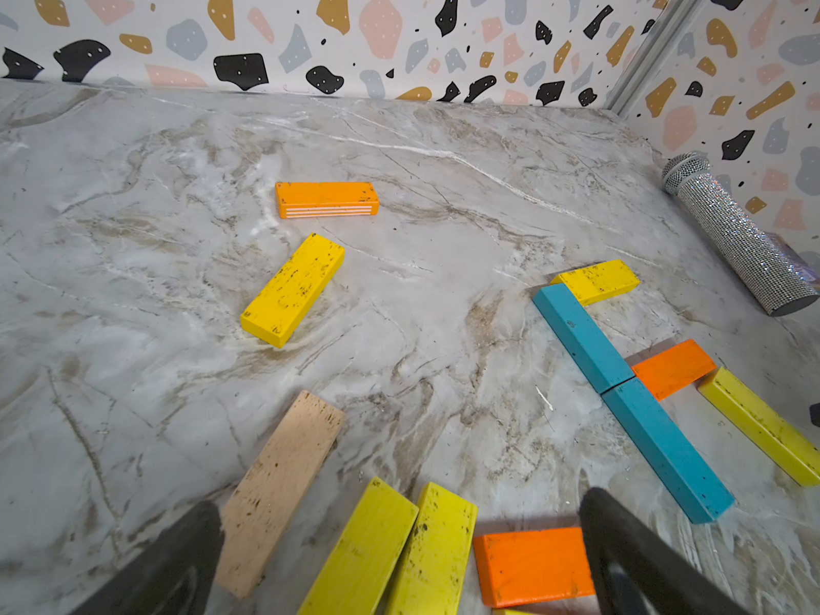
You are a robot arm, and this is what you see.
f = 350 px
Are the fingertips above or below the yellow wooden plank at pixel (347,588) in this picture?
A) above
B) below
A
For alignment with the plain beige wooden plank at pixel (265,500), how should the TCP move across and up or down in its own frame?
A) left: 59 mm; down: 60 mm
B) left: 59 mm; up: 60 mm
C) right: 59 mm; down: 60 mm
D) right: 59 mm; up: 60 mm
A
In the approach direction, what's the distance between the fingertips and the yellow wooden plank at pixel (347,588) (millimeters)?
25 mm
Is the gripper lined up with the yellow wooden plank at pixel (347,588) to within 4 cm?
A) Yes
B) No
B
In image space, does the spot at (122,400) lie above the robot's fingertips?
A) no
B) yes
B
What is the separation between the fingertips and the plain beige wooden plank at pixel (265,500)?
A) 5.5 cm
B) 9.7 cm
B
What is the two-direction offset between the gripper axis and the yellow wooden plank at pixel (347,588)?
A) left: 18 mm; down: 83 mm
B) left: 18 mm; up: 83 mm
A
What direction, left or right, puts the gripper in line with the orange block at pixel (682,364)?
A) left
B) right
B
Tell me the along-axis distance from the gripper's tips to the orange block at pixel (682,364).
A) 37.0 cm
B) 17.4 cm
B
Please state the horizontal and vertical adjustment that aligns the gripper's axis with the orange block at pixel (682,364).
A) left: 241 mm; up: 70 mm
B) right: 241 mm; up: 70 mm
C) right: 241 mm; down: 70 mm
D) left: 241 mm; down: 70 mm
C
